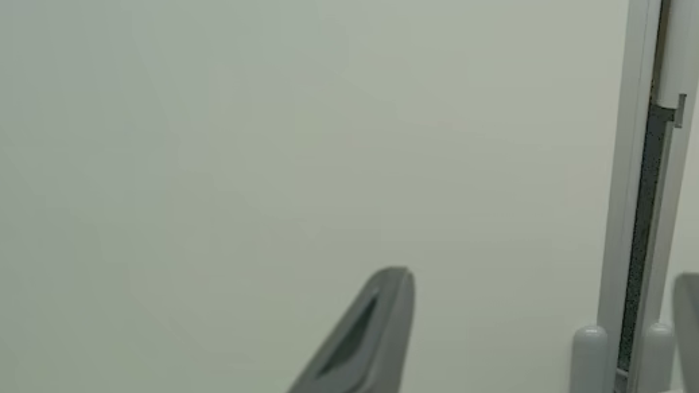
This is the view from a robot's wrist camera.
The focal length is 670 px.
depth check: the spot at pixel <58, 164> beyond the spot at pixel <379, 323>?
yes

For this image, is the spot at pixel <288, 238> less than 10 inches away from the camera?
no

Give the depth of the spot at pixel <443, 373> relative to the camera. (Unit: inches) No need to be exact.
approx. 29 inches

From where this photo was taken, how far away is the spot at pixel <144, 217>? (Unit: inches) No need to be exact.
approx. 28 inches

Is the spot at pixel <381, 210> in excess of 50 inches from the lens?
no

